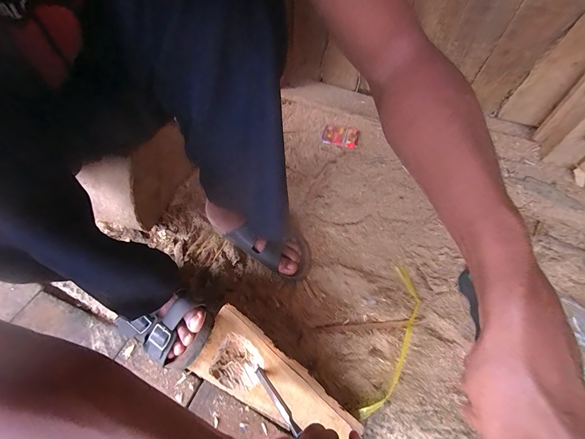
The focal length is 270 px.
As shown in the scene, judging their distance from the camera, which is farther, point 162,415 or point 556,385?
point 162,415

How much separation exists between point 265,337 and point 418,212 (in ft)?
1.485

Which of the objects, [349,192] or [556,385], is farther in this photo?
[349,192]

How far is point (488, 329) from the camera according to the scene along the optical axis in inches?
6.57

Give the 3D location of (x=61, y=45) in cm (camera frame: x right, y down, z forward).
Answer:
(-20.5, -15.4, 24.0)

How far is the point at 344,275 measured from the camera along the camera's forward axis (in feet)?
1.774

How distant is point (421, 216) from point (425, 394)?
1.208 feet

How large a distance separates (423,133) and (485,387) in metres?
0.188

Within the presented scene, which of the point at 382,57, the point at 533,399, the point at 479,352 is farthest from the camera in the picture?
the point at 382,57

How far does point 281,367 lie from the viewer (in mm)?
401

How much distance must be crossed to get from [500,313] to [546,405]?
0.048 meters

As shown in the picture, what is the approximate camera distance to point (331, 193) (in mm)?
665

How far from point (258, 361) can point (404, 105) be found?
0.386 m

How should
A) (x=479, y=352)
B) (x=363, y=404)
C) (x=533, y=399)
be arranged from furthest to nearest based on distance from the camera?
(x=363, y=404)
(x=479, y=352)
(x=533, y=399)

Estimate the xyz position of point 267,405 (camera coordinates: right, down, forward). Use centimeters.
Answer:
(-3.7, 27.0, 39.3)

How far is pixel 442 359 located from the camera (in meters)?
0.451

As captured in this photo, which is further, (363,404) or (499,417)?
(363,404)

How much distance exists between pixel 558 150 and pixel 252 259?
781 mm

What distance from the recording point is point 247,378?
1.329ft

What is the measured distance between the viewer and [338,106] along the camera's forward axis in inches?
30.75

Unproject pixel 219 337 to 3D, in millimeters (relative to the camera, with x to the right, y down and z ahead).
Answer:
(-110, 178, 409)

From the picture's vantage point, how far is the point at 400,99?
239 mm

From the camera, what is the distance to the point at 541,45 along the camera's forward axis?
630mm
